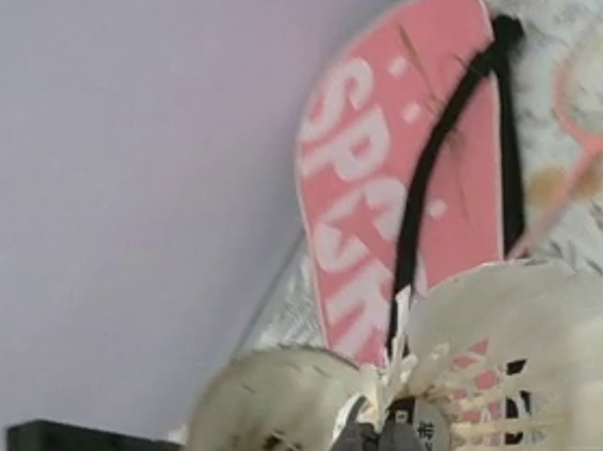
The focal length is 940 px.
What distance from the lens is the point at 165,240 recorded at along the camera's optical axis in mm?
936

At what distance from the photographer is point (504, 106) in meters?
0.78

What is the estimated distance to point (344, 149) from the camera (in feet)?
3.01

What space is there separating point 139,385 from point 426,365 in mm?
821

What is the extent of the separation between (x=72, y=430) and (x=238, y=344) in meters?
0.52

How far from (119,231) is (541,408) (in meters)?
0.78

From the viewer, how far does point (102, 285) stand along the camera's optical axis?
905mm

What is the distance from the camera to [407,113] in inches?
34.56

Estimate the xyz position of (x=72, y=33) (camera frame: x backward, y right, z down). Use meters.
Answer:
(-0.861, -0.198, -0.166)

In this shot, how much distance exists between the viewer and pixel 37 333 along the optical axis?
0.87 m

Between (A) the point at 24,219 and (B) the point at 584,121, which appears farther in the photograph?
(A) the point at 24,219

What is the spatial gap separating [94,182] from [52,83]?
0.09 metres

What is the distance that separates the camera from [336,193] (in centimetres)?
88.5

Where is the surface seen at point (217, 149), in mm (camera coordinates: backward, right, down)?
(-955, -81, -73)

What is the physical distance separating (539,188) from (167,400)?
1.471ft

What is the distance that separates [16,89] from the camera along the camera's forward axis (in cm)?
83.9

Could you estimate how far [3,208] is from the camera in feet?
2.77

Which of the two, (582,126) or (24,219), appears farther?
(24,219)

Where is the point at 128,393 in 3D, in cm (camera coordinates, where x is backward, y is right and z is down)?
(-93.3, -17.0, 16.8)

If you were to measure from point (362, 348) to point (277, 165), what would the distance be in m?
0.31
